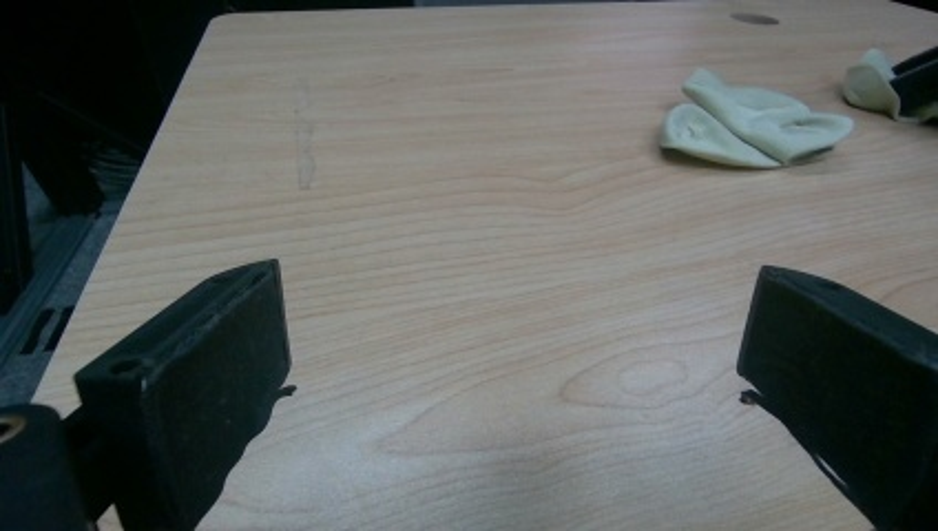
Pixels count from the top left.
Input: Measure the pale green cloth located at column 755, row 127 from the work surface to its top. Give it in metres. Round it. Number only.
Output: 0.02
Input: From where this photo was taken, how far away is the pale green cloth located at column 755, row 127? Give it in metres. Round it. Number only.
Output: 0.28
